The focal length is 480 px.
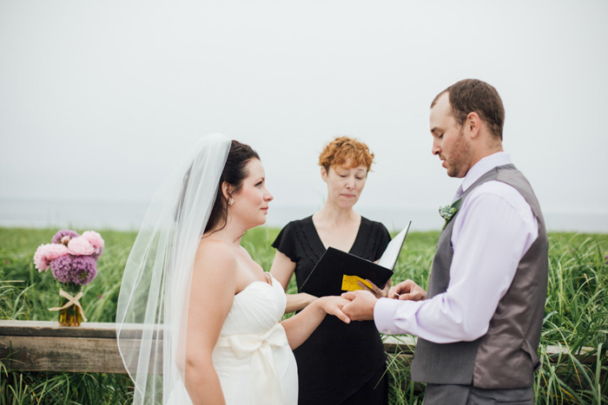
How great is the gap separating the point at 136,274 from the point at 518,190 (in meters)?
1.78

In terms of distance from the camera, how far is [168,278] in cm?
232

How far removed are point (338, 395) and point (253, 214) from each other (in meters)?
1.45

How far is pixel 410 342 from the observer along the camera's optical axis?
337 centimetres

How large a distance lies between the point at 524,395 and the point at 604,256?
3.05 metres

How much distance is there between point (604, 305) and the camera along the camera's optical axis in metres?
3.44

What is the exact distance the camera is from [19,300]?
4.80 metres

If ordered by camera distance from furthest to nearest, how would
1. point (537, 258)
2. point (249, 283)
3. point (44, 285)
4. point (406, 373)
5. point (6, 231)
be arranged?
point (6, 231), point (44, 285), point (406, 373), point (249, 283), point (537, 258)

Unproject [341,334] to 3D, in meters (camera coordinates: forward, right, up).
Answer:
(3.22, 0.25, -0.89)

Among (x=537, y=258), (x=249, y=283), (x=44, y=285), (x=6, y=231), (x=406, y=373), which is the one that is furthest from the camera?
(x=6, y=231)

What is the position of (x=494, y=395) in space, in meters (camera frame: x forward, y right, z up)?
(1.87, 0.74, -0.76)

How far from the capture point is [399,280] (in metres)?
4.64

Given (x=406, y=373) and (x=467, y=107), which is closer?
(x=467, y=107)

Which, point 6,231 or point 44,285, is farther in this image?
point 6,231

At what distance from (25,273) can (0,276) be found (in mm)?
870

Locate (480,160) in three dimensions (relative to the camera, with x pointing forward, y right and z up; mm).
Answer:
(2102, 774, 186)

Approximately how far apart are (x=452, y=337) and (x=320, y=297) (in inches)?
38.5

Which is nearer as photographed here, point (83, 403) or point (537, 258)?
point (537, 258)

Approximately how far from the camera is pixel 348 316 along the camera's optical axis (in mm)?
2547

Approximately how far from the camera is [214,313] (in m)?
2.05

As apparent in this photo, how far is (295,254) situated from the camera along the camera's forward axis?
3.50 metres

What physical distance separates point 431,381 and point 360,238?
1542 mm

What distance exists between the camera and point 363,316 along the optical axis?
241 cm
